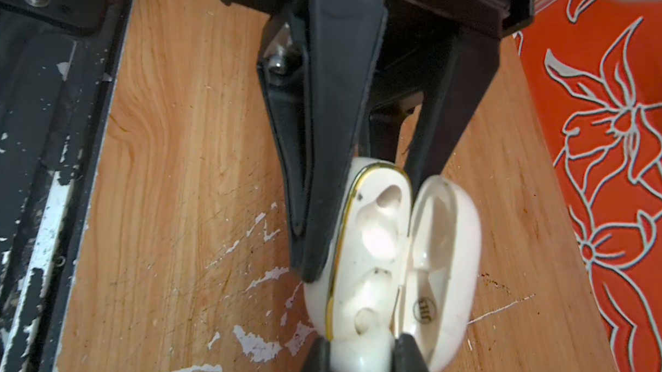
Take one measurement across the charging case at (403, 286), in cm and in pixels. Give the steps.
True size: about 3.9 cm
Opposite edges: (328, 257), (469, 312)
Size in pixels = sqrt((469 - 328)^2 + (312 - 257)^2) = 151 px
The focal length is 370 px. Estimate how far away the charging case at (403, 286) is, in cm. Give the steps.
Depth = focal length * true size / size in pixels = 370 * 3.9 / 151 = 9.6 cm
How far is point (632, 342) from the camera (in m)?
0.60
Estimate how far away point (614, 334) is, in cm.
61.8
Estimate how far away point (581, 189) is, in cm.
70.2
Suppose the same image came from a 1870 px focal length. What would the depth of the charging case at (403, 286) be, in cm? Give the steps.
Depth = focal length * true size / size in pixels = 1870 * 3.9 / 151 = 48.3 cm
